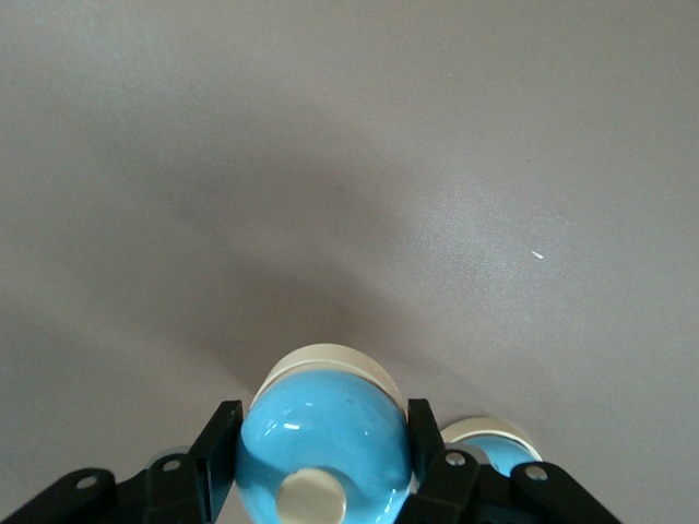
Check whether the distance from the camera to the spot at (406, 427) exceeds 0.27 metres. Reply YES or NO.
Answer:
NO.
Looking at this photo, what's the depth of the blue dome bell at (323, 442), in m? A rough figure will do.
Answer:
0.12 metres.
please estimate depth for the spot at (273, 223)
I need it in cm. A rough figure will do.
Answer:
21 centimetres.
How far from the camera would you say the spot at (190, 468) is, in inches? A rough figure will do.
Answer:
4 inches.
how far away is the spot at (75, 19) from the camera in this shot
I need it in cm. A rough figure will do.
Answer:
21 centimetres.
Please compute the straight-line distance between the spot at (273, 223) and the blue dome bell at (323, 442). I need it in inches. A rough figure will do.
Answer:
5 inches.
